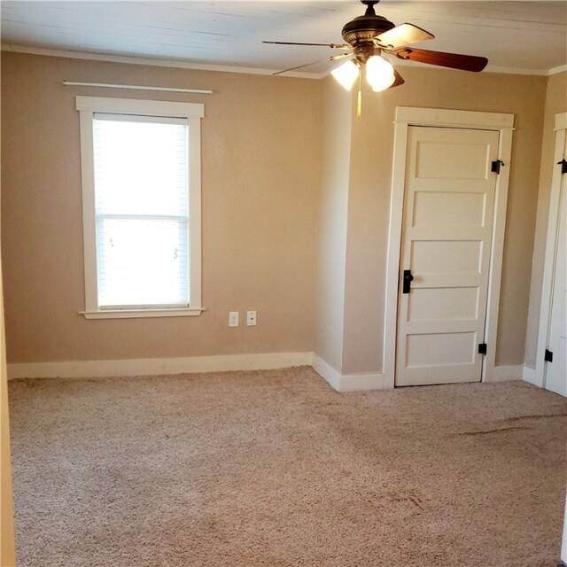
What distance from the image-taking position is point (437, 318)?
166 inches

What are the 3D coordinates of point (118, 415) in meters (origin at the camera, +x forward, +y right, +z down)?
(3.56, -1.10, 0.87)

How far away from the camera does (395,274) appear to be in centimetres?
407

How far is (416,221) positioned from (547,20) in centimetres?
155

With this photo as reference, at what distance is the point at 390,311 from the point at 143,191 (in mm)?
2125

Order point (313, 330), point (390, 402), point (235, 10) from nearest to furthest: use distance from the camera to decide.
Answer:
point (235, 10) → point (390, 402) → point (313, 330)

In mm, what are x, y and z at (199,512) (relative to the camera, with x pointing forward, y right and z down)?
(2455, -383, 1048)

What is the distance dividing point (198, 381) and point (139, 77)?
93.7 inches

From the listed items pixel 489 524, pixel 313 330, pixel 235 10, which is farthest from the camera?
pixel 313 330

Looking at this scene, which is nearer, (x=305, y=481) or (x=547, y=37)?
(x=305, y=481)

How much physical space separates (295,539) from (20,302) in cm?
289

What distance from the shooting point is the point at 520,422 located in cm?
358

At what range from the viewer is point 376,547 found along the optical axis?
87.7 inches

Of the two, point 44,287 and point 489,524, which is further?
point 44,287

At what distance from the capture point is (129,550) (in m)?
2.17

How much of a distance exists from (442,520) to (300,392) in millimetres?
1724

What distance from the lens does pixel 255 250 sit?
14.6ft

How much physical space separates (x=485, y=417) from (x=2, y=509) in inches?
127

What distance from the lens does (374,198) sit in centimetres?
397

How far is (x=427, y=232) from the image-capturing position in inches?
162

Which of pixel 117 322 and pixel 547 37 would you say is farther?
pixel 117 322

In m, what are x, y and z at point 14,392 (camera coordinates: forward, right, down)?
(3.86, -1.94, 0.78)

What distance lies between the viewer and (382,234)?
4027 mm
